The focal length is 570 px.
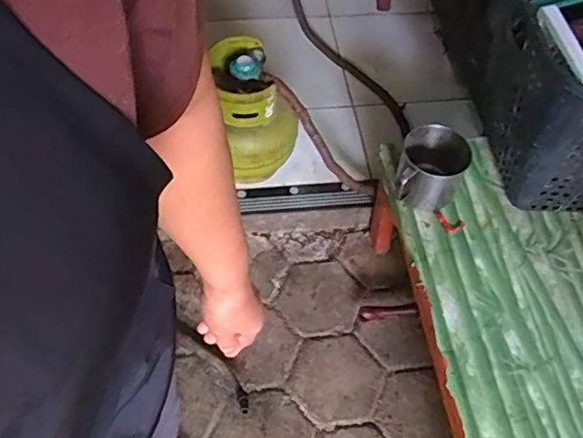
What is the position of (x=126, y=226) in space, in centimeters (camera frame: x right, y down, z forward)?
(-6.0, 0.3, 21.0)

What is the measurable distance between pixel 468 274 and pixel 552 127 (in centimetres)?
28.4

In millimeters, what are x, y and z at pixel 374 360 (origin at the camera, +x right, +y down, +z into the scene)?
(183, 313, 1260)

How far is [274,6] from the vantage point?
68.73 inches

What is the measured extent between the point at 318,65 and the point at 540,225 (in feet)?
2.848

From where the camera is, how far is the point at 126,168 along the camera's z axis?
0.201 metres

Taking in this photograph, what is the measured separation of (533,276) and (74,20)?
0.967 m

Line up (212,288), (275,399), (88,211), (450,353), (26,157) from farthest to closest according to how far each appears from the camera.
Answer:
(275,399), (450,353), (212,288), (88,211), (26,157)

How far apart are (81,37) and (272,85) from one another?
3.481 ft

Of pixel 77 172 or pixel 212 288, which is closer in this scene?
pixel 77 172

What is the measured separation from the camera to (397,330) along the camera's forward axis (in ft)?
4.207

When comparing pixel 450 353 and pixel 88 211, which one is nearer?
pixel 88 211

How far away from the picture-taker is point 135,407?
554 mm

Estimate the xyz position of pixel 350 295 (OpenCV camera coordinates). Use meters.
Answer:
(0.139, 0.181, 1.345)

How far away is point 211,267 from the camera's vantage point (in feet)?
1.578

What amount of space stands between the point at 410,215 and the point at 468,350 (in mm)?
271

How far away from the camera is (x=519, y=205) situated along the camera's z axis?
106.9 centimetres

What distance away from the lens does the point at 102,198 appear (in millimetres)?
191

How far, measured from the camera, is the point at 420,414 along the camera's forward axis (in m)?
1.191

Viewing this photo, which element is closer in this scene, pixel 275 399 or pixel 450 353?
pixel 450 353

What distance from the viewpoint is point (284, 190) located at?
54.77 inches

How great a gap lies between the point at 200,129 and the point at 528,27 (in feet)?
2.307

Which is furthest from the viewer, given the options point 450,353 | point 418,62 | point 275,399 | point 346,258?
point 418,62
